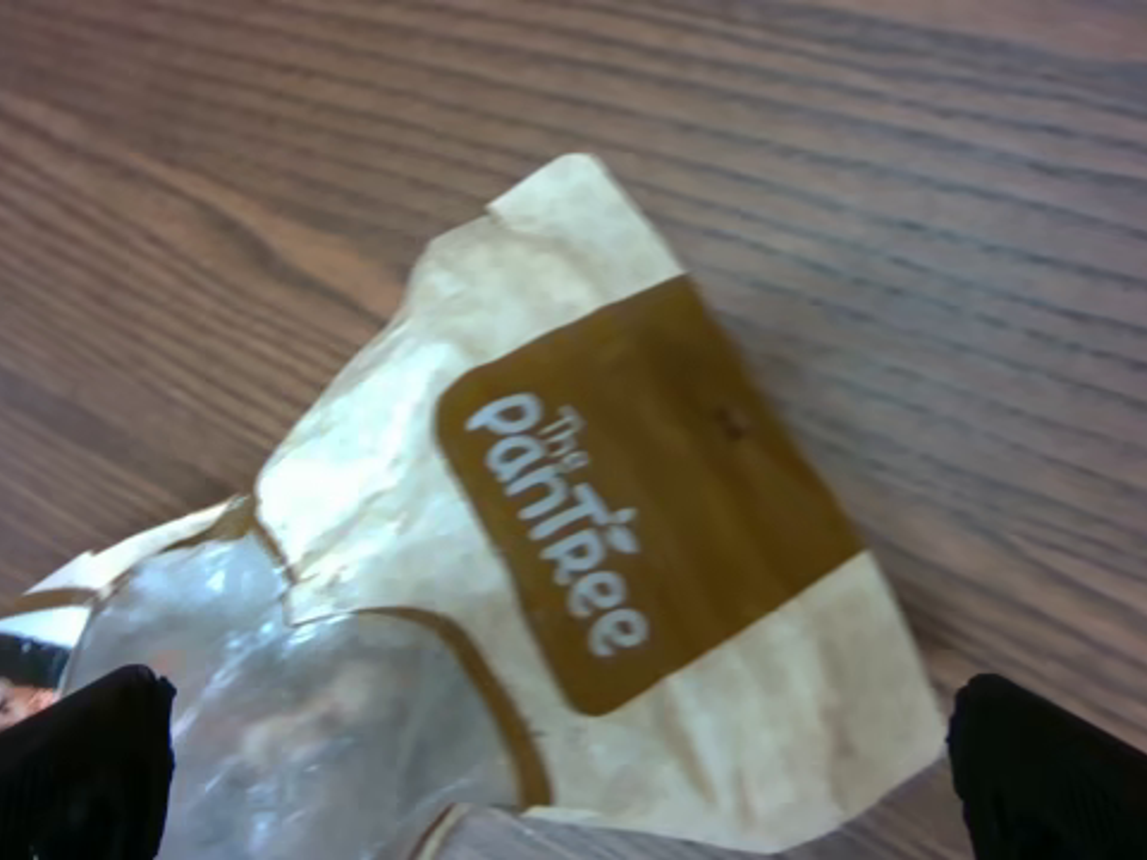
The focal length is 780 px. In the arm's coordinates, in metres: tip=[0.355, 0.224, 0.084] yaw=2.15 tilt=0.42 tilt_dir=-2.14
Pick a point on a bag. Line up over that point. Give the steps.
Bag: at (567, 455)
Where the gripper would land: (624, 615)
Gap right in the picture ≈ -0.012 m
Gap up in the picture ≈ 0.027 m
Picture right, in the arm's axes = (cos(yaw), sin(yaw)) = (cos(2.15), sin(2.15)) = (-0.547, 0.837)
Picture up, in the arm's axes = (-sin(yaw), cos(yaw)) = (-0.837, -0.547)
Move = gap right · picture right + gap up · picture up = -0.012 · (-0.547, 0.837) + 0.027 · (-0.837, -0.547) = (-0.016, -0.025) m
Target = tip + move = (0.355, 0.224) + (-0.016, -0.025) = (0.339, 0.199) m
Distance to move = √((-0.016)² + (-0.025)²) = 0.030 m
Already lined up (within 0.02 m)? 0.030 ≥ 0.02, so no
